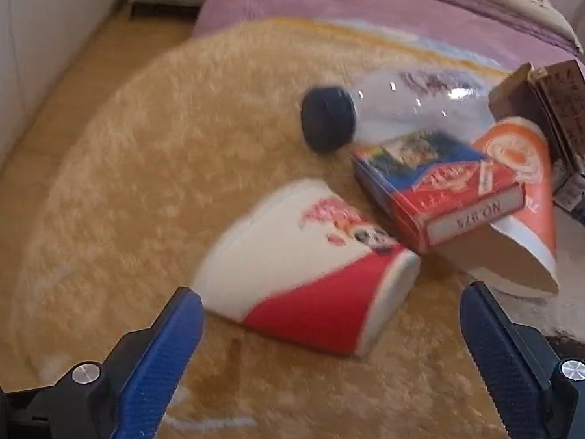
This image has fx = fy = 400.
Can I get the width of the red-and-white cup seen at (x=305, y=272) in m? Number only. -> 0.071
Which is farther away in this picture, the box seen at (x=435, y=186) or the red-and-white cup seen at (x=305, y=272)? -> box
